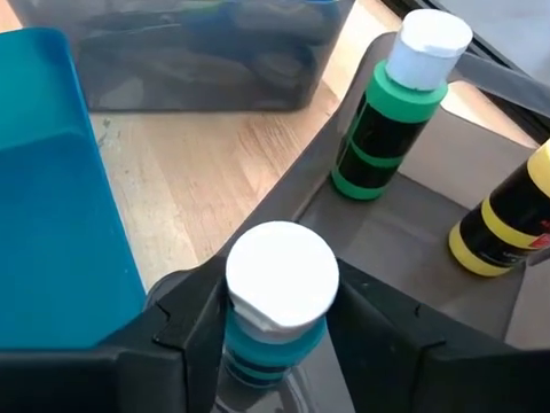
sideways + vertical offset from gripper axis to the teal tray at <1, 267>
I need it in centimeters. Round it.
It's 13 cm left and 4 cm down.
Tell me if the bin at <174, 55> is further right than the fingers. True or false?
false
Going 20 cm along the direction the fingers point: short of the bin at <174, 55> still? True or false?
false
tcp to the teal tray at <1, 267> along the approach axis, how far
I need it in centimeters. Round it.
Something like 6 cm.
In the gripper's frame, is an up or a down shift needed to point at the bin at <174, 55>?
You'd move up.
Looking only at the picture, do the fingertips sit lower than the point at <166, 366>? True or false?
False.
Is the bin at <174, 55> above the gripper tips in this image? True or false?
True.
